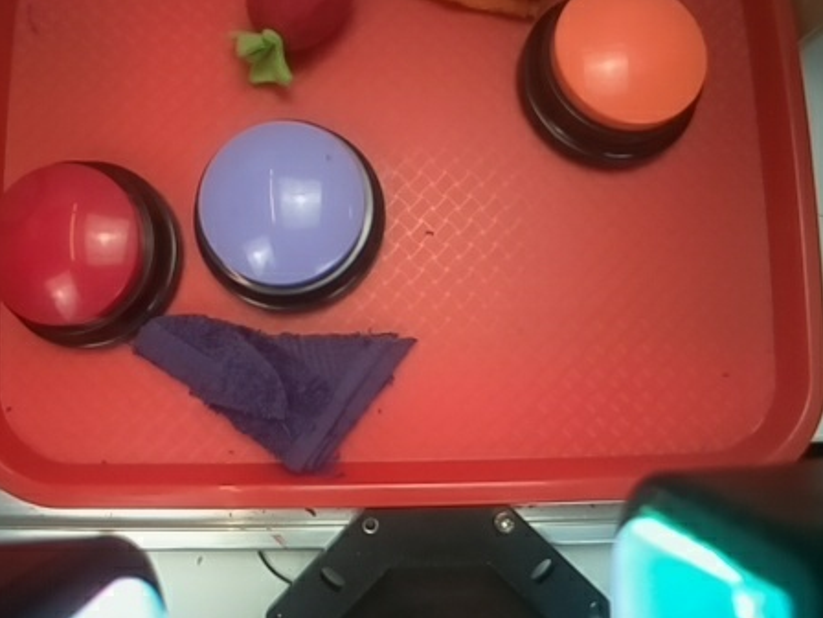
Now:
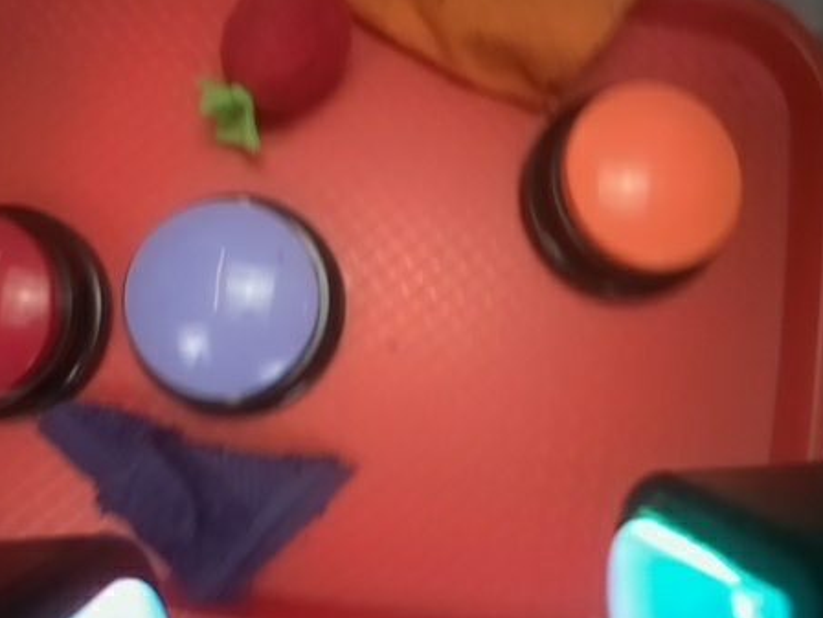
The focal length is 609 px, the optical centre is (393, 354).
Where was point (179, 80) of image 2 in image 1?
[210, 38]
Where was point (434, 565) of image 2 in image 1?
[494, 417]
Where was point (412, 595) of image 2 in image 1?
[479, 445]
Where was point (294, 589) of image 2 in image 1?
[377, 454]
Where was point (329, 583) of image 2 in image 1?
[406, 445]
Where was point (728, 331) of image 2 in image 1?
[716, 184]
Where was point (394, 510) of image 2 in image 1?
[452, 374]
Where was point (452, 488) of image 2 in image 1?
[500, 348]
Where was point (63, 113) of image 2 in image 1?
[114, 80]
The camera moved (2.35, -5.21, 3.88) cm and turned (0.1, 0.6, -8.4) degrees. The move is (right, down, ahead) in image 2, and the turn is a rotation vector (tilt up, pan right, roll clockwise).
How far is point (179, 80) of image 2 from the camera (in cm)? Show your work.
In image 1: (210, 38)
Lens distortion: too large to triangulate
Depth by eye ~ 26.6 cm
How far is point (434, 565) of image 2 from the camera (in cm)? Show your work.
In image 1: (494, 417)
Lens distortion: small
With the camera's turn undone = (494, 417) rotated by (-0.1, -0.6, 8.4) degrees = (477, 432)
Disparity in y = 432 - 565 = -133 px
Pixels from centre = 432 - 354 = 78 px
Depth = (focal length * move down - pixels from centre * move ahead) / disparity = (609 * (-5.21) - 78 * 3.88) / (-133) = (-3172.89 - 302.64) / (-133) = -3475.53 / (-133) = 26.1 cm
